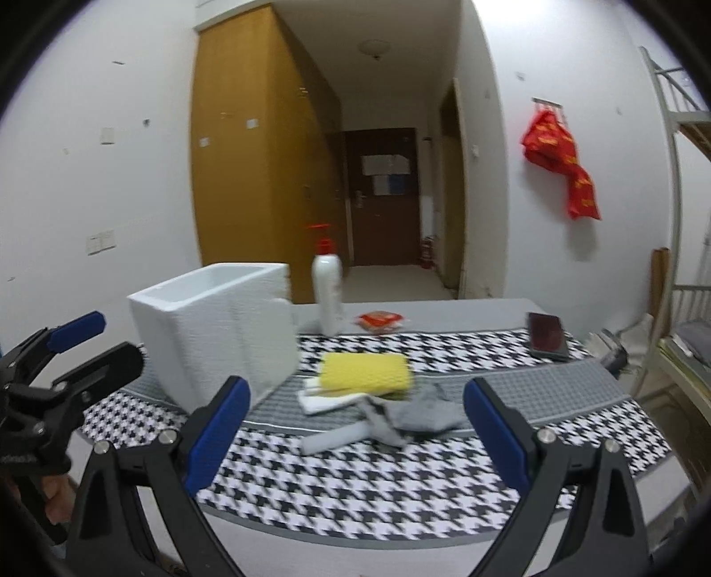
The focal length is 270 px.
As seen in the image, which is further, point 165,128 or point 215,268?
point 165,128

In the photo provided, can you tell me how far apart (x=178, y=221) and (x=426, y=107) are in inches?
131.89

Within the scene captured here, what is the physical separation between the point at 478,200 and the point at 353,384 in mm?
1723

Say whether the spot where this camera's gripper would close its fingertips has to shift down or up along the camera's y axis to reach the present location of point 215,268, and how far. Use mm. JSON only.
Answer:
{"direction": "up", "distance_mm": 91}

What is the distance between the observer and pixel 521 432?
0.07 m

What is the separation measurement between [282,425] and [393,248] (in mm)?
3765

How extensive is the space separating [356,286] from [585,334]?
2417mm

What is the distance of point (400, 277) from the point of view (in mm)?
3382

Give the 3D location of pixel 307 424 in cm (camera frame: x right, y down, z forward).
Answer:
(-5.6, 14.1, 28.9)

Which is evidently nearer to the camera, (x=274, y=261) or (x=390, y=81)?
(x=274, y=261)

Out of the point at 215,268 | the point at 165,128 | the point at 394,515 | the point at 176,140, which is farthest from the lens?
the point at 176,140

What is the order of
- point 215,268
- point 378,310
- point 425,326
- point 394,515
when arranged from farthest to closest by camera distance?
point 378,310, point 425,326, point 215,268, point 394,515

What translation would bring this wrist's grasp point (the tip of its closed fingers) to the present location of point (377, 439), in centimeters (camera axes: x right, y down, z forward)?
(2.0, 9.7, 11.3)

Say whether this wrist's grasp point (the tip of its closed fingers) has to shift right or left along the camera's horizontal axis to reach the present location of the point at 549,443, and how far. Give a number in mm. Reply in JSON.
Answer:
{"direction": "right", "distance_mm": 57}

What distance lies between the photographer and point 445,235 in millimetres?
2702

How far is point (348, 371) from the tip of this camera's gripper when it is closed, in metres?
0.21

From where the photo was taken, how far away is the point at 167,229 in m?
1.24

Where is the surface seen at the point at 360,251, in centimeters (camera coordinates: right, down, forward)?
(6.0, -74.1, 396.3)

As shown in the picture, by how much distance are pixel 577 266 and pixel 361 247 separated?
3064 millimetres

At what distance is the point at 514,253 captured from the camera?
121.7cm

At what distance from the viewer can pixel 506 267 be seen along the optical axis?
1.26m

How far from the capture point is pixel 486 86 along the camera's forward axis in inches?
40.86

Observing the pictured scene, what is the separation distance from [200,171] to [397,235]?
2905 millimetres

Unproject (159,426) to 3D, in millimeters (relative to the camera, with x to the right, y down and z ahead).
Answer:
(-262, 166, 265)

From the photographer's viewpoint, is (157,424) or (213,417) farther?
(157,424)

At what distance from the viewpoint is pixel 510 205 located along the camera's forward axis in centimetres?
113.6

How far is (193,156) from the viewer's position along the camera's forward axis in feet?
4.35
